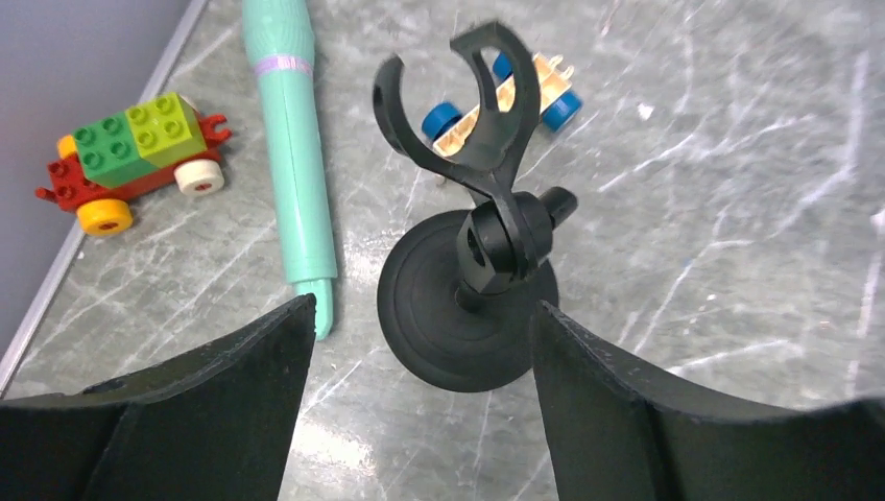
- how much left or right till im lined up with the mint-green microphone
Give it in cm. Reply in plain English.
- 9.7 centimetres to the left, more or less.
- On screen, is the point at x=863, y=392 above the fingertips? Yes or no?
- No.
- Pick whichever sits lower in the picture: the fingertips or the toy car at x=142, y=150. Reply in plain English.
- The fingertips are lower in the picture.
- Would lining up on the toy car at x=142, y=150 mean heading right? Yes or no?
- No
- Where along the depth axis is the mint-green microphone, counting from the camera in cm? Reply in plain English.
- Depth: 27.8 centimetres.
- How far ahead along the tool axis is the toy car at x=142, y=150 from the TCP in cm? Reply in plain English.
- Approximately 12.7 centimetres.
